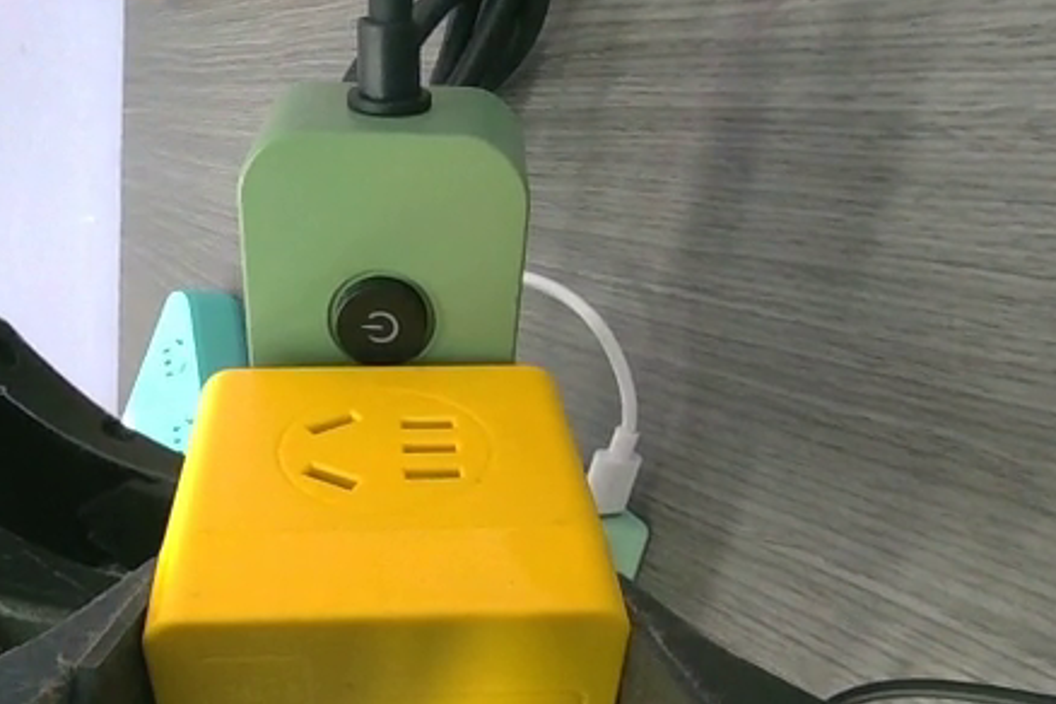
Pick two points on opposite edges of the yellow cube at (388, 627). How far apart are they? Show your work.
Actual size ≈ 5.6 cm
Opposite edges: (147, 633), (627, 622)
Apparent size = √((627 − 147)² + (633 − 622)²) = 480 px
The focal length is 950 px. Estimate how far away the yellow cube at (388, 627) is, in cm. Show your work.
Distance from the camera = focal length × actual size ÷ apparent size = 950 × 5.6 ÷ 480 = 11.1 cm
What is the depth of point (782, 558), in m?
0.221
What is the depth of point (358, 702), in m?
0.115
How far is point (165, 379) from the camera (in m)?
0.493
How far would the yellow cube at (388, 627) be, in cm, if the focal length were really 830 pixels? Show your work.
Distance from the camera = focal length × actual size ÷ apparent size = 830 × 5.6 ÷ 480 = 9.7 cm
